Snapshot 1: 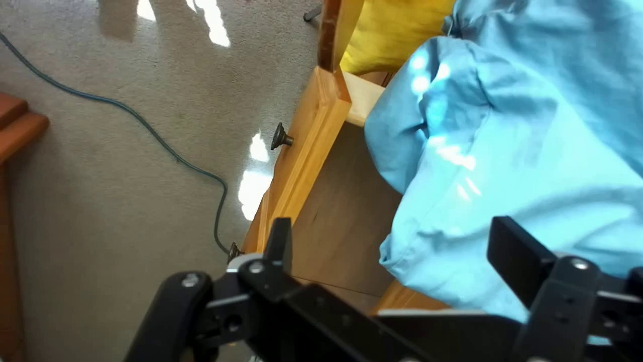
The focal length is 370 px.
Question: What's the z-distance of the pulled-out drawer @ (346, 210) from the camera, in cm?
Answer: 52.0 cm

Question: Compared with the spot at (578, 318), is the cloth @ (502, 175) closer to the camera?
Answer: no

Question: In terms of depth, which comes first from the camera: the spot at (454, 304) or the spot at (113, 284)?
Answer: the spot at (454, 304)

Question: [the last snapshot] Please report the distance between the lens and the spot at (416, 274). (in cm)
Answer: 23.5 cm

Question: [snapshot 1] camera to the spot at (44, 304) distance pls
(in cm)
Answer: 147.8 cm

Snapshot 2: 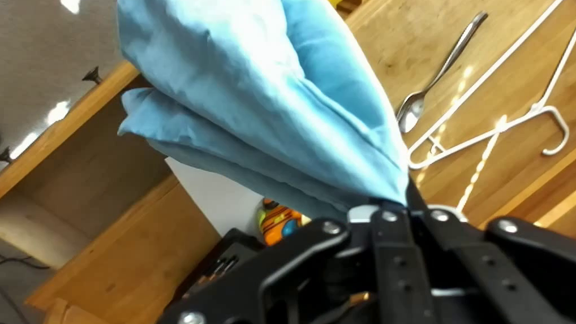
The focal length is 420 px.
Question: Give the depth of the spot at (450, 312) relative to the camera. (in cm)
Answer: 8.9 cm

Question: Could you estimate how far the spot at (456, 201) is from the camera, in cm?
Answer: 76.1 cm

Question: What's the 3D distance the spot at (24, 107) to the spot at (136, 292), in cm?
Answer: 86.5 cm

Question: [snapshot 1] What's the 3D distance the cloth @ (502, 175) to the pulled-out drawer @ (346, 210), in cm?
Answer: 31.0 cm

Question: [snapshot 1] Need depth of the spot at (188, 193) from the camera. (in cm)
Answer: 122.9 cm

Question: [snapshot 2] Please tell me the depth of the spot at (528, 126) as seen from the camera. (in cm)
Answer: 70.8 cm

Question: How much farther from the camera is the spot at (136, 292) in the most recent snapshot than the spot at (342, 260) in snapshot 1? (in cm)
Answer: 9.9 cm

